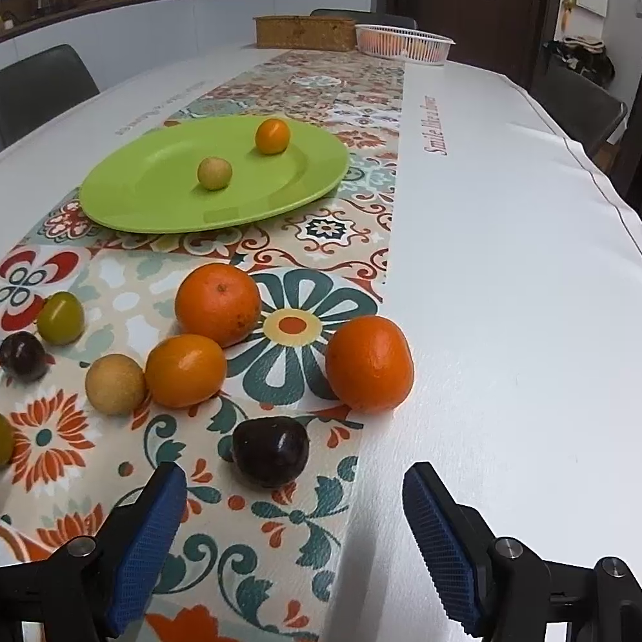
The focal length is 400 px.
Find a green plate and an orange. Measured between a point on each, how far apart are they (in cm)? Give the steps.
Green plate: at (144, 188), depth ≈ 28.7 cm
Orange: at (370, 368), depth ≈ 14.5 cm
Offset across the image ≈ 20.8 cm
Depth offset = 28.7 - 14.5 = 14.2 cm
Distance = √(offset across the image² + depth offset²) = √(20.8² + 14.2²) = 25.2 cm
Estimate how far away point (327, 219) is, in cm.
26.1
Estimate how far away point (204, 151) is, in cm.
32.8
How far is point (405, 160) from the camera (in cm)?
32.8
